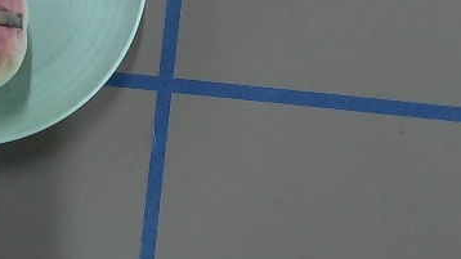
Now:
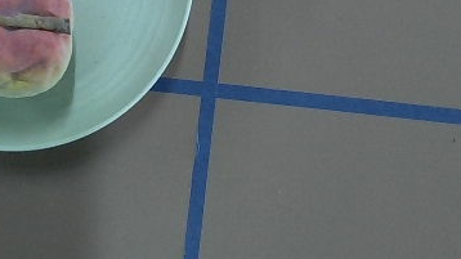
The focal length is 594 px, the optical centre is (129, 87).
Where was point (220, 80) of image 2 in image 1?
[176, 75]
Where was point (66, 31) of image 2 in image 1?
[18, 26]
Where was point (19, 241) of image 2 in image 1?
out of view
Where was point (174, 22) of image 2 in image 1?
[129, 18]
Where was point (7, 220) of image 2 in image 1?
out of view
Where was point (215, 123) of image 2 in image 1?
[171, 117]
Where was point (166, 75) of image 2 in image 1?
[122, 70]
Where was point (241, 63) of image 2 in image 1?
[196, 58]
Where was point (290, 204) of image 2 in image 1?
[245, 196]
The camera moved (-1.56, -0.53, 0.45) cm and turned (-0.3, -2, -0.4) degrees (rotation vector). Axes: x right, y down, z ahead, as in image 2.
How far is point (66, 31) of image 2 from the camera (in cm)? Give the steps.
In image 1: (18, 26)
Lens distortion: small
Without the rotation = (18, 26) rotated by (0.3, 2, 0.4) degrees = (40, 23)
Disparity in x = 40 - 66 = -26 px
Pixels from centre = 40 - 129 = -89 px
Depth = (focal length × move right - pixels from centre × move ahead) / disparity = (594 × (-1.56) - (-89) × 0.45) / (-26) = (-926.64 - (-40.05)) / (-26) = -886.59 / (-26) = 34.1 cm
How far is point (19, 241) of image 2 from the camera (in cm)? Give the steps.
In image 1: out of view, so can't triangulate
Depth by eye ≈ 40.5 cm
